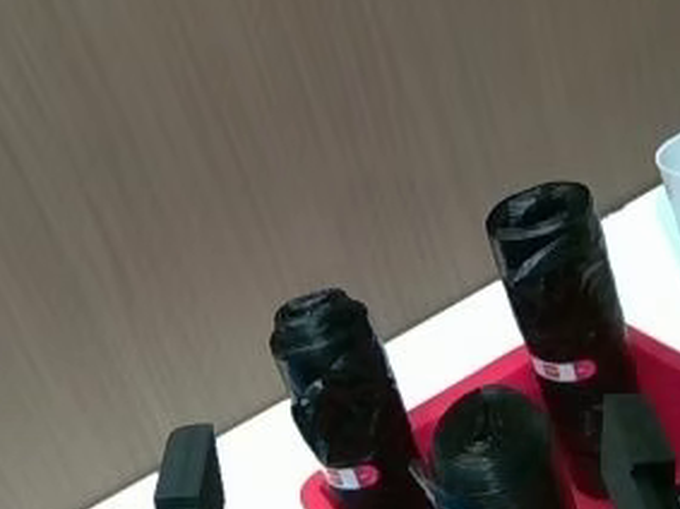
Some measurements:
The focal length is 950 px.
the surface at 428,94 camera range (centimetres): 61.5
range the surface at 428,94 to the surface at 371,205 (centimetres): 8.2
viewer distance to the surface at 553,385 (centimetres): 42.3
